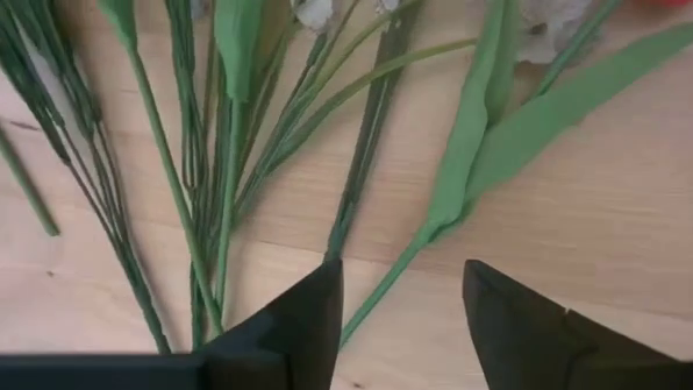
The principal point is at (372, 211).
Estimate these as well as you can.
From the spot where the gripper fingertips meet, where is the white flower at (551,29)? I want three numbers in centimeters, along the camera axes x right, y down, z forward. 5.3, -8.0, 2.1
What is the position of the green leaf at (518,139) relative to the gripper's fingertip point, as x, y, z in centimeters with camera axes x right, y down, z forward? 4.1, -4.2, 2.3
